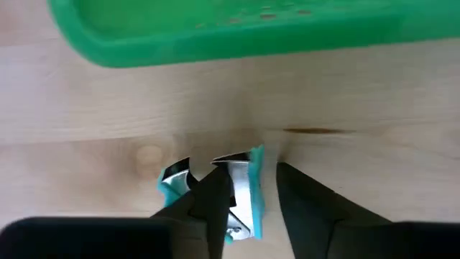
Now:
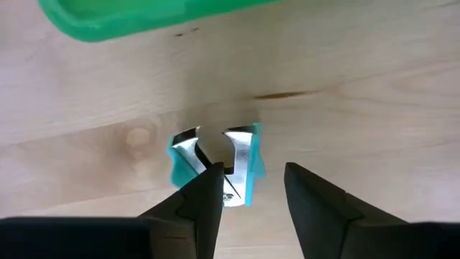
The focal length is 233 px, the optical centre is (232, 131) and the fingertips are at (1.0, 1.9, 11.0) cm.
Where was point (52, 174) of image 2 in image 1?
[54, 180]
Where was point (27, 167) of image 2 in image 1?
[27, 169]
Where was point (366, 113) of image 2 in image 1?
[414, 161]
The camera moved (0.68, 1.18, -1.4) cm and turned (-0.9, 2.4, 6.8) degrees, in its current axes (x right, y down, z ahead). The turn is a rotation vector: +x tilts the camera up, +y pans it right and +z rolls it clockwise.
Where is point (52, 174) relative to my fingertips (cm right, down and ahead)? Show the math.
Same point in image 1: (54, 180)
Lens distortion: small
Without the rotation = (54, 180) rotated by (0.9, -2.4, -6.8) degrees = (46, 200)
Shift in y = 200 − 174 = 26 px
Pixels from centre = 200 − 131 = 69 px
Depth = (focal length × move down − pixels from centre × move ahead) ÷ shift = (233 × 1.18 − 69 × (-1.4)) ÷ 26 = (274.94 − (-96.6)) ÷ 26 = 371.54 ÷ 26 = 14.3 cm
Right of the camera = (x − centre x) × depth ÷ focal length = (52 − 232) × 14.3 ÷ 233 = -11.0 cm
Down from the camera = (y − centre y) × depth ÷ focal length = (174 − 131) × 14.3 ÷ 233 = 2.6 cm
From the fingertips = (right, down, depth) − fingertips = (-11.0, 2.6, 14.3) − (1.0, 1.9, 11.0) = (-12.0, 0.7, 3.3) cm
Would the fingertips close on that exact spot? no
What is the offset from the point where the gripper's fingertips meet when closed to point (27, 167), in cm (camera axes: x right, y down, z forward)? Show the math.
Same point in image 1: (27, 169)
Lens distortion: small
Without the rotation = (27, 169) rotated by (0.9, -2.4, -6.8) degrees = (16, 192)
Shift in y = 192 − 167 = 25 px
Pixels from centre = 192 − 131 = 61 px
Depth = (focal length × move down − pixels from centre × move ahead) ÷ shift = (233 × 1.18 − 61 × (-1.4)) ÷ 25 = (274.94 − (-85.4)) ÷ 25 = 360.34 ÷ 25 = 14.4 cm
Right of the camera = (x − centre x) × depth ÷ focal length = (27 − 232) × 14.4 ÷ 233 = -12.7 cm
Down from the camera = (y − centre y) × depth ÷ focal length = (167 − 131) × 14.4 ÷ 233 = 2.2 cm
From the fingertips = (right, down, depth) − fingertips = (-12.7, 2.2, 14.4) − (1.0, 1.9, 11.0) = (-13.7, 0.3, 3.4) cm
Would the fingertips close on that exact spot? no
